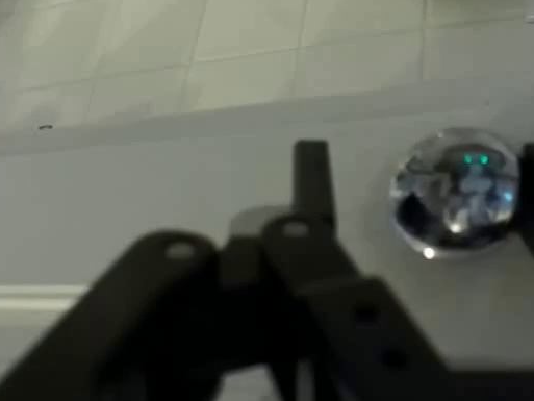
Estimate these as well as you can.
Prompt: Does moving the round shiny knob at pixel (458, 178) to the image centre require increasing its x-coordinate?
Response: no

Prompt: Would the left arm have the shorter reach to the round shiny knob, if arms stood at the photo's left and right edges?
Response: no

